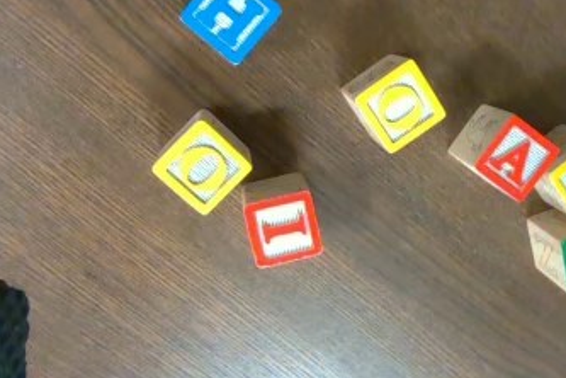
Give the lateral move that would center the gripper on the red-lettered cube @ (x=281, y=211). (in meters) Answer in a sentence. For the fingers to line up with the red-lettered cube @ (x=281, y=211), the hand should shift 0.007 metres left.
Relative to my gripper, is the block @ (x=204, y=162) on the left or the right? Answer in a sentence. To line up with the block @ (x=204, y=162), the gripper must shift left.
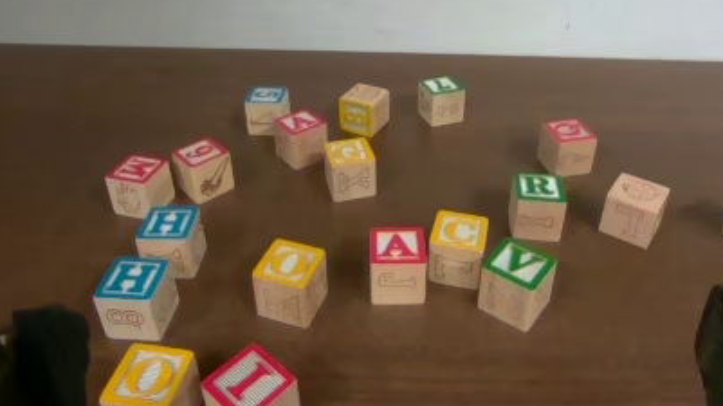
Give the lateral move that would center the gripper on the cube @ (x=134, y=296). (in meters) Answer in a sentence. For the fingers to line up with the cube @ (x=134, y=296), the hand should shift 0.117 metres left.
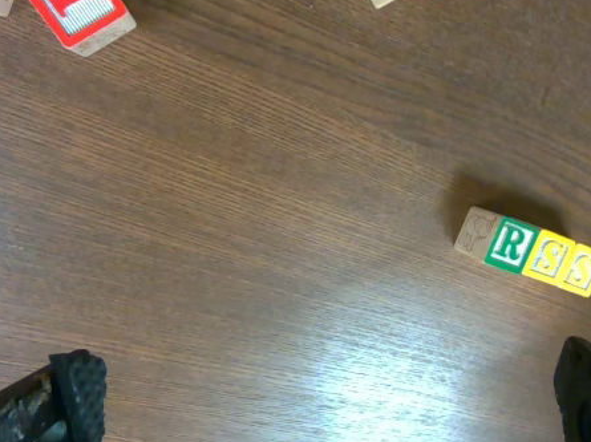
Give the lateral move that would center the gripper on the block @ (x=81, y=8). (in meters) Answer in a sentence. For the fingers to line up with the block @ (x=81, y=8), the hand should shift 0.093 metres left.
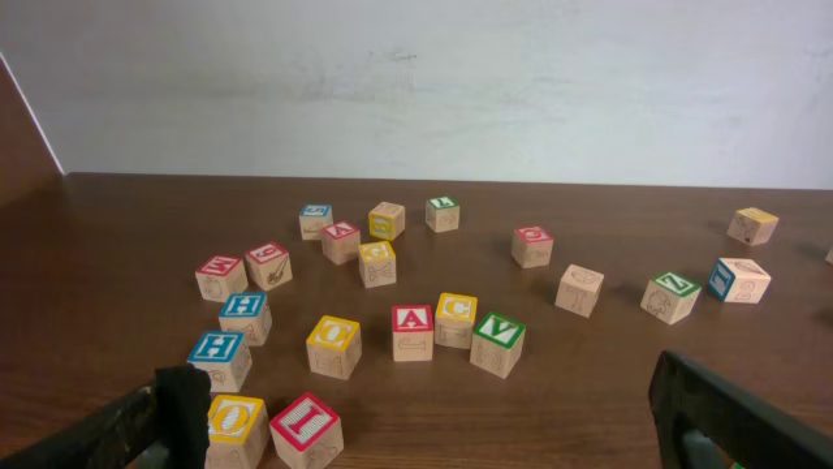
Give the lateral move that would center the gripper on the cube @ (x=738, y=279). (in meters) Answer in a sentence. For the fingers to line up with the cube @ (x=738, y=279), the hand should shift 0.287 metres right.
